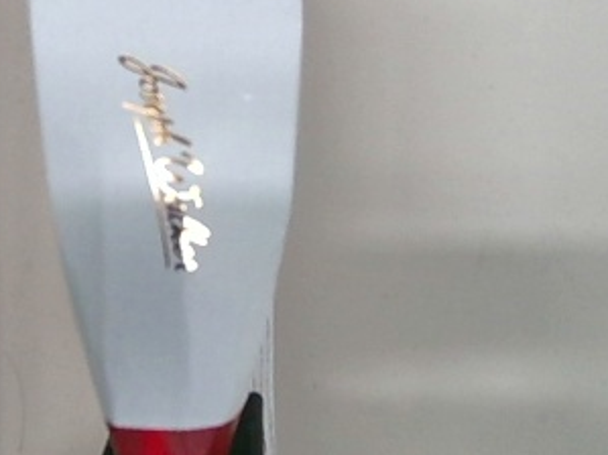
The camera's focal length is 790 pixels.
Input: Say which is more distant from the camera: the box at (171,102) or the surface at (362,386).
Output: The surface at (362,386)
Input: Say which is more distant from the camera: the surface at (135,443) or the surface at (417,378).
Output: The surface at (417,378)
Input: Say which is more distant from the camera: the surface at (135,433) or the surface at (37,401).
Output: The surface at (37,401)
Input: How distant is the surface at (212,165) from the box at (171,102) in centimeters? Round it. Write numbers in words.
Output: One centimetre
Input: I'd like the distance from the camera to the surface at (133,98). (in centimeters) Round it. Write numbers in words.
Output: Eleven centimetres
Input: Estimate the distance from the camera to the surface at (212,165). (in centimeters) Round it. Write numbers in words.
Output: Eleven centimetres
